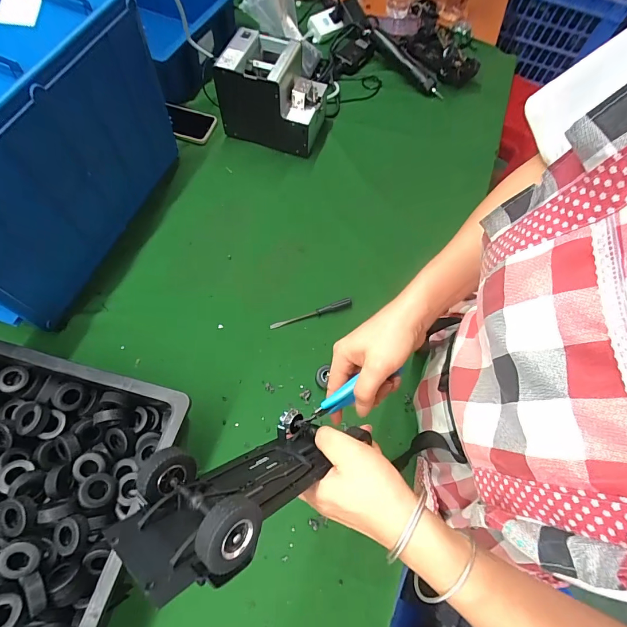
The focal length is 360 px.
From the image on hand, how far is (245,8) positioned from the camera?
2.356ft

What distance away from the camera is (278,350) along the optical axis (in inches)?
22.30

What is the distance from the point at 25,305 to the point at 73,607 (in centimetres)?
36.4

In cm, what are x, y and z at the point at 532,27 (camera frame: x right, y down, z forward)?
(83.5, -109.3, 135.9)

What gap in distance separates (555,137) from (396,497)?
32.8cm

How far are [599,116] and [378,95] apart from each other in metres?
0.764

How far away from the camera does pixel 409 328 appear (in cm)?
32.4

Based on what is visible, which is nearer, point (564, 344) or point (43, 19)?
point (564, 344)

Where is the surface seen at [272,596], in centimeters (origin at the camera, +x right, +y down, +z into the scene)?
(-5.0, 34.6, 43.5)

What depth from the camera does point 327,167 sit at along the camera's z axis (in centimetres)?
79.1

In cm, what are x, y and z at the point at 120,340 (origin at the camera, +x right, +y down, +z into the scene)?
(-30.2, 4.3, 55.6)

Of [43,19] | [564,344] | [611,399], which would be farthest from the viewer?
[43,19]

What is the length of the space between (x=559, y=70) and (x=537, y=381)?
1.831 meters

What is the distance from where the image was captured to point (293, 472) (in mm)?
277

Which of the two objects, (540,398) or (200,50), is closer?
(540,398)

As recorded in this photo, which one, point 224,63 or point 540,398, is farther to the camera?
point 224,63

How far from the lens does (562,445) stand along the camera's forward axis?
0.188 m

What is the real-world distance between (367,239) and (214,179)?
40.8 cm

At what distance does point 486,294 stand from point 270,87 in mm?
566

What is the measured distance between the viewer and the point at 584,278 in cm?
19.8

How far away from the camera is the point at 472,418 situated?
26.5cm

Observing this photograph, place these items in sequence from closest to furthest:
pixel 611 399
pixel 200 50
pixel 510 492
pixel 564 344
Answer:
pixel 611 399 → pixel 564 344 → pixel 510 492 → pixel 200 50

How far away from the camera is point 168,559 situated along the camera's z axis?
0.200 metres
